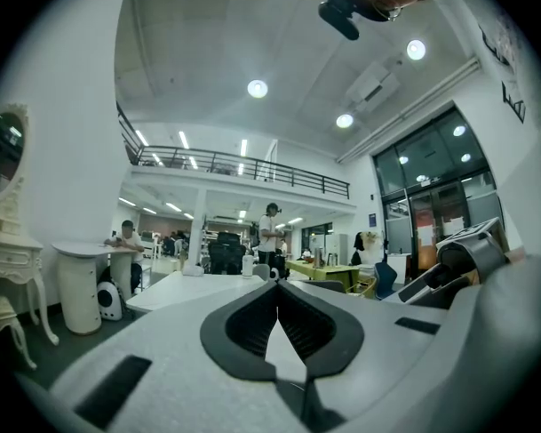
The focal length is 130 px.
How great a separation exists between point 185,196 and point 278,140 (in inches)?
156.22

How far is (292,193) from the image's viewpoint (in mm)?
4150

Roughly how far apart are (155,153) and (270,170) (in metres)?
4.015

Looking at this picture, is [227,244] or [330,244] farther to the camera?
[330,244]

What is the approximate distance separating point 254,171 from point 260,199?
958mm

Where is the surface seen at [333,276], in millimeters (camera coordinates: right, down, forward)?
(837, 810, 1612)

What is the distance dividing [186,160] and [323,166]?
507.1 cm

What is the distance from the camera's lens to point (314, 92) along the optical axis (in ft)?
11.020

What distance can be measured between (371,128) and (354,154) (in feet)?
4.121

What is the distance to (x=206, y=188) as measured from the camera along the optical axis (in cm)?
343.4

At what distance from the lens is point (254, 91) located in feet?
9.287

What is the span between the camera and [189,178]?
333.2 centimetres

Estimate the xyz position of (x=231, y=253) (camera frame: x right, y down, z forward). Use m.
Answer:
(-0.526, 0.504, 1.744)

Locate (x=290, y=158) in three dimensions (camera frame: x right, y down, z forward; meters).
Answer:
(0.731, -2.175, 4.786)

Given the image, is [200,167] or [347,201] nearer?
[200,167]

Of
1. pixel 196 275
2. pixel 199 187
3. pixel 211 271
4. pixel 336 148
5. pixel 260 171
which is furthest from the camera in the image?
pixel 336 148

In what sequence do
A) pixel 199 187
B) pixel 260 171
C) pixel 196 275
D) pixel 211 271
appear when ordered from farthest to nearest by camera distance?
pixel 260 171 > pixel 199 187 > pixel 211 271 > pixel 196 275

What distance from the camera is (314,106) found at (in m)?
3.845

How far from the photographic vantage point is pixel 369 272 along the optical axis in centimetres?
312.8

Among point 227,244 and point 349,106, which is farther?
point 349,106

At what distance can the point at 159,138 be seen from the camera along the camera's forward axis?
496.4 cm

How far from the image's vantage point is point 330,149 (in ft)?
17.207

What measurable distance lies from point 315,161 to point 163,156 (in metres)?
5.565
